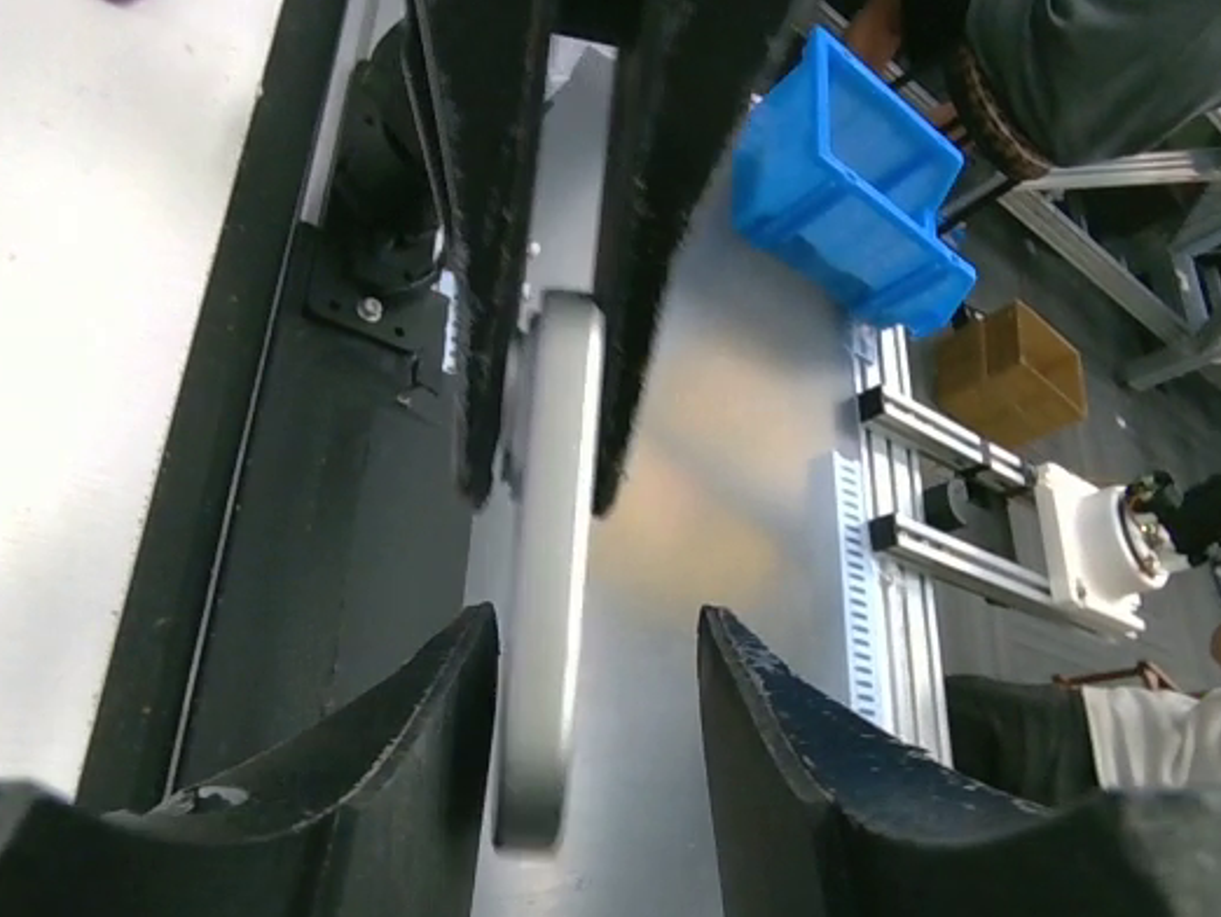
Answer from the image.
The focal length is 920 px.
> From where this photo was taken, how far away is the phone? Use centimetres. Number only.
11.0
